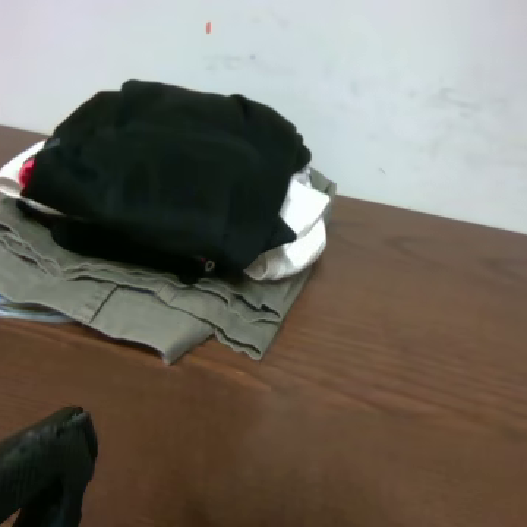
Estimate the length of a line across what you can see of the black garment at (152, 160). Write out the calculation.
Actual size ≈ 18.6 cm
Edges: (54, 134), (283, 196)
Size in pixels = sqrt((283 - 54)^2 + (196 - 134)^2) = 237 px
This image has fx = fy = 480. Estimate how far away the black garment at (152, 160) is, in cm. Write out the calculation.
Depth = focal length * actual size / size in pixels = 480 * 18.6 / 237 = 37.7 cm
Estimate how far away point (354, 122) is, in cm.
56.1
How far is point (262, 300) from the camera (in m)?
0.356
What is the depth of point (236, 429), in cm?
28.8
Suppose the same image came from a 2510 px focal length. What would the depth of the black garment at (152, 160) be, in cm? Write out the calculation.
Depth = focal length * actual size / size in pixels = 2510 * 18.6 / 237 = 197.0 cm
